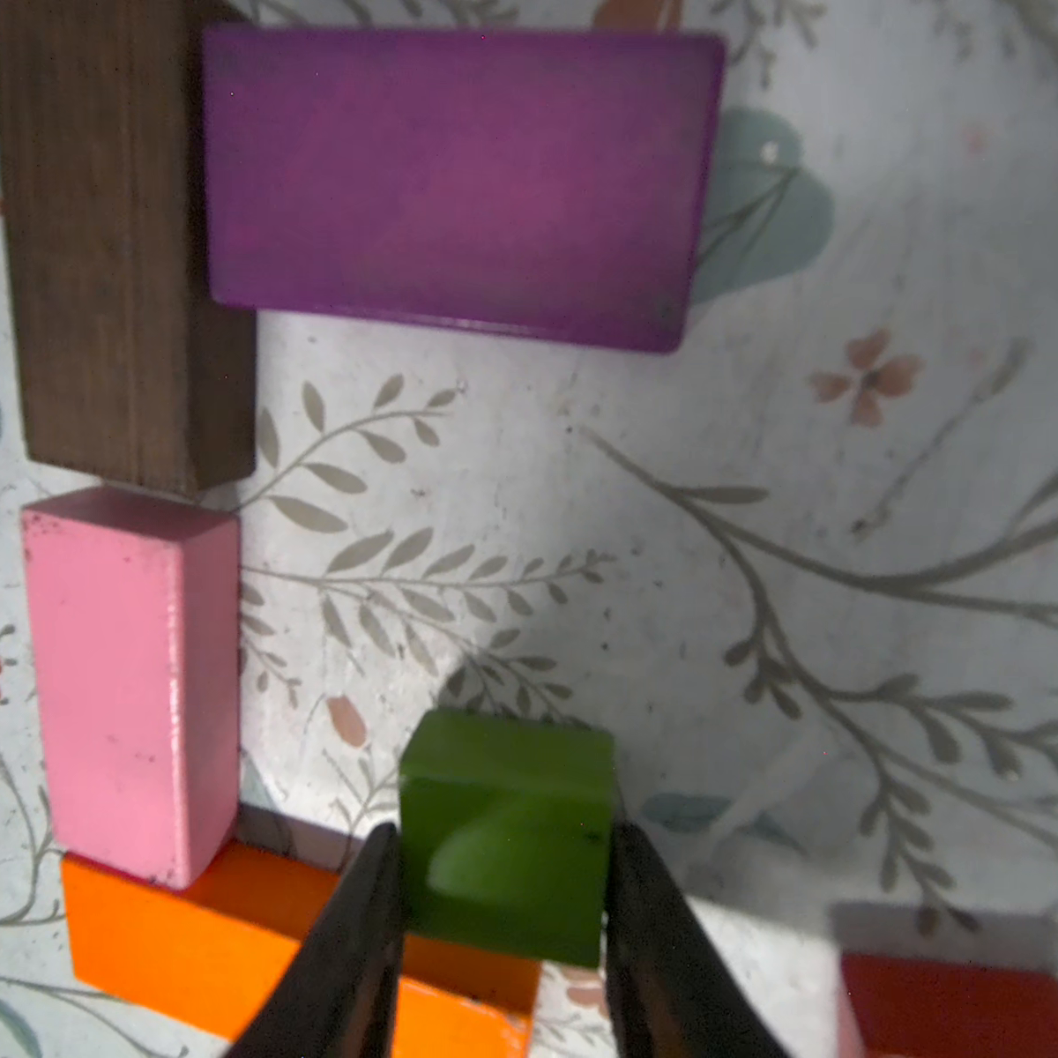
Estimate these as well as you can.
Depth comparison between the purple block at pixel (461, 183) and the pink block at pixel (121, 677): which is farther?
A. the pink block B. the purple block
A
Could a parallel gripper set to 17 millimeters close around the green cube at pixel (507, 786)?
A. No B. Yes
A
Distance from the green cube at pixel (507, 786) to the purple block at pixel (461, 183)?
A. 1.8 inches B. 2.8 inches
B
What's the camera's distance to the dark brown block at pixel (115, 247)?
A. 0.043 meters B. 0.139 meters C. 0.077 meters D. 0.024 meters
C
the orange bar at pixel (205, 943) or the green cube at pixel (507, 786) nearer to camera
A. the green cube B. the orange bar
A
